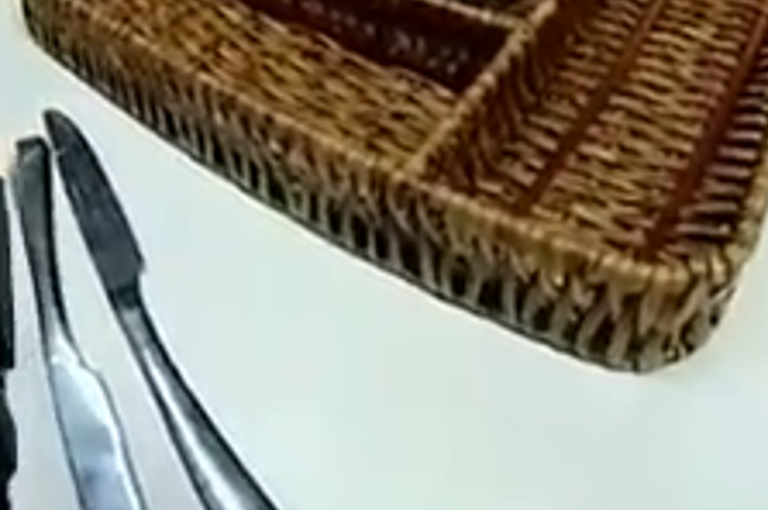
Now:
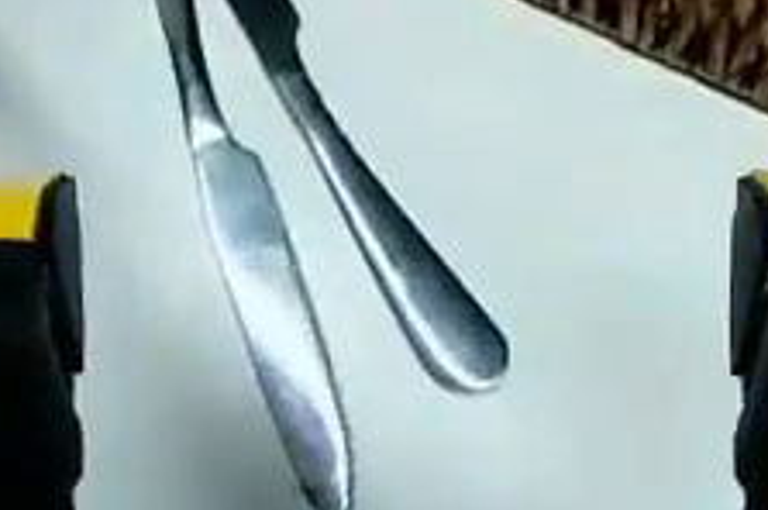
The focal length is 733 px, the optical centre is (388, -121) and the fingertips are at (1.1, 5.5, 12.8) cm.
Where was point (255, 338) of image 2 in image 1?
out of view
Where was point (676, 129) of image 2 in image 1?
[470, 369]
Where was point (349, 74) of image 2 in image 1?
[183, 304]
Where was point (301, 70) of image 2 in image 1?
[141, 306]
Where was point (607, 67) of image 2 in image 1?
[409, 311]
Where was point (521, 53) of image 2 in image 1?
[333, 295]
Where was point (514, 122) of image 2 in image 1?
[321, 359]
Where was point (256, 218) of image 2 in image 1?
[99, 429]
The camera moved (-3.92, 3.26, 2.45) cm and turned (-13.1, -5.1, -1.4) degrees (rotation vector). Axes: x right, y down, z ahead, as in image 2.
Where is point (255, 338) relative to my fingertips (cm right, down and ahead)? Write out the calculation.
Same point in image 1: out of view, so can't triangulate
Depth ≈ 14.7 cm
Right of the camera ≈ -3.2 cm
Down from the camera ≈ 10.9 cm
Offset = (right, down, depth) − fingertips = (-3.2, 10.9, 14.7) − (1.1, 5.5, 12.8) = (-4.3, 5.4, 1.9) cm
Between the fingers? no
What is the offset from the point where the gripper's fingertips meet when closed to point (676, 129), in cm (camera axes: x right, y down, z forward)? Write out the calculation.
Same point in image 1: (470, 369)
Lens distortion: too large to triangulate
Depth ≈ 18.0 cm
Right of the camera ≈ 7.8 cm
Down from the camera ≈ 6.8 cm
Offset = (right, down, depth) − fingertips = (7.8, 6.8, 18.0) − (1.1, 5.5, 12.8) = (6.7, 1.3, 5.2) cm
Between the fingers? no
